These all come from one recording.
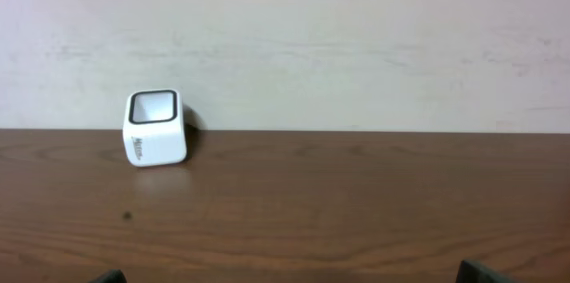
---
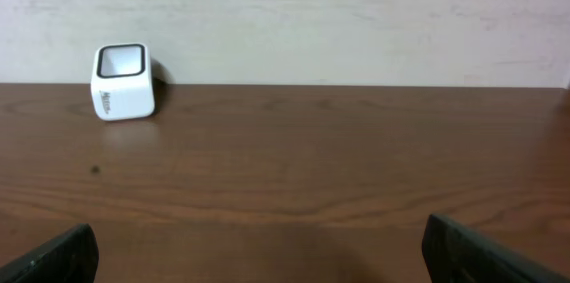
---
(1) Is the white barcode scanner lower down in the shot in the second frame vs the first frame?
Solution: no
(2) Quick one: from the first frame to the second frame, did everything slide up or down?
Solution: up
